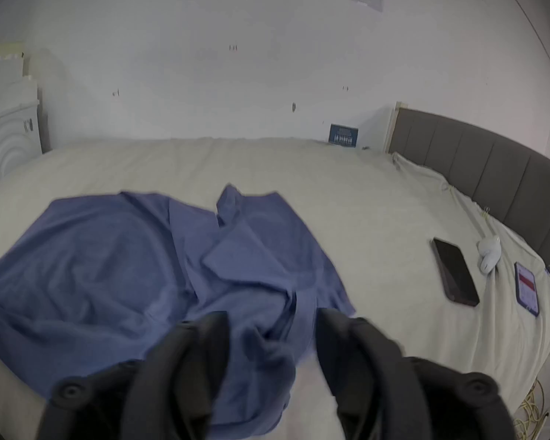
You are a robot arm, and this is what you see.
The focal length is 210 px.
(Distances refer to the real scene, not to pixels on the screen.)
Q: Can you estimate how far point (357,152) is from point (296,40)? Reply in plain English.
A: Best guess: 65.3 centimetres.
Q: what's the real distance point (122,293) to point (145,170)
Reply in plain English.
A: They're about 40.1 centimetres apart.
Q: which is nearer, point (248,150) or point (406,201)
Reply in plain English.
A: It's point (406,201).
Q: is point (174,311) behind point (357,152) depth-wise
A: No
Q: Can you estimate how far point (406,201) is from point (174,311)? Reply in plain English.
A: Close to 56.6 centimetres.
